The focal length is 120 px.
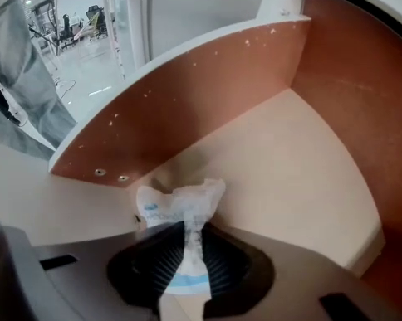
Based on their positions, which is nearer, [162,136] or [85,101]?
[162,136]

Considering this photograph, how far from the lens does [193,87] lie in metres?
0.084

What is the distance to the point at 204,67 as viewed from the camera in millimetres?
73

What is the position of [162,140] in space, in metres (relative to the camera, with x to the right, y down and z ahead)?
(-0.038, -0.020, 0.119)

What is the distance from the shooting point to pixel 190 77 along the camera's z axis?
0.076 meters

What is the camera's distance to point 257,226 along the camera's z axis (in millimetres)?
114

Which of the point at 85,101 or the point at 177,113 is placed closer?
the point at 177,113

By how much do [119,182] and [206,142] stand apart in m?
0.122

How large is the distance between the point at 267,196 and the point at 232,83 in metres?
0.113

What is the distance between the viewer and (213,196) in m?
0.109

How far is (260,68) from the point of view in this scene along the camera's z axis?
3.67 inches

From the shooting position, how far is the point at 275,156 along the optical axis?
4.97 inches

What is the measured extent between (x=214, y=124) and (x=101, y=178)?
143 millimetres

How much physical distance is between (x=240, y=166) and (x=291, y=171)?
5.7 cm

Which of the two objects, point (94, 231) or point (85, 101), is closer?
point (94, 231)

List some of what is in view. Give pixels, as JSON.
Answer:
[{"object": "open desk drawer", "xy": [319, 164]}]

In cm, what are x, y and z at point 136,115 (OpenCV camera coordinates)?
(-4.6, -3.2, 8.0)

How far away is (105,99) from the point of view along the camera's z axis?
63mm
